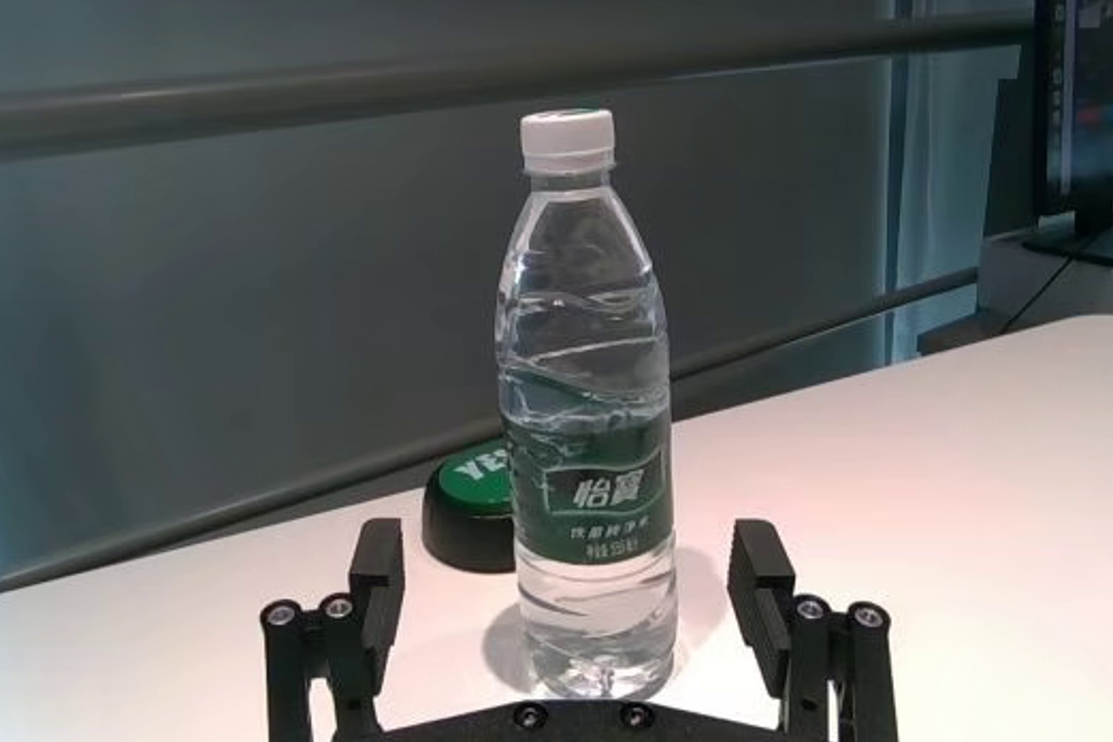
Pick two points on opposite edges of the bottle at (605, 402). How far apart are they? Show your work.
Actual span ≈ 6.1 cm
Edges: (500, 408), (671, 399)
Apparent span = sqrt((671 - 500)^2 + (408 - 399)^2) = 171 px
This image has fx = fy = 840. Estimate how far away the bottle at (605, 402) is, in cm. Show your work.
Distance = focal length * actual span / apparent span = 840 * 6.1 / 171 = 30.0 cm
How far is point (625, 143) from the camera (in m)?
1.123
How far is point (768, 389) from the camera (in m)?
1.386
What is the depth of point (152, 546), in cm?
71.3
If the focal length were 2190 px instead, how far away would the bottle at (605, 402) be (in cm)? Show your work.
Distance = focal length * actual span / apparent span = 2190 * 6.1 / 171 = 78.1 cm
